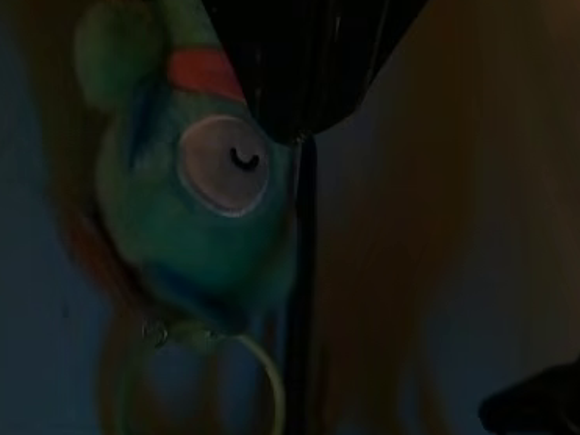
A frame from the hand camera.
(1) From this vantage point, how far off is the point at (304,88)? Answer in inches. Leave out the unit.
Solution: 3.6
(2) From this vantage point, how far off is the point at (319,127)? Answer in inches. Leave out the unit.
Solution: 3.8
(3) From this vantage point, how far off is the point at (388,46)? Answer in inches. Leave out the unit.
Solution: 3.4
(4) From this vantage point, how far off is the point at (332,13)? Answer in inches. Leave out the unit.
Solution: 3.1
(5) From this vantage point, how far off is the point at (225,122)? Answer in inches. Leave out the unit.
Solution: 4.7
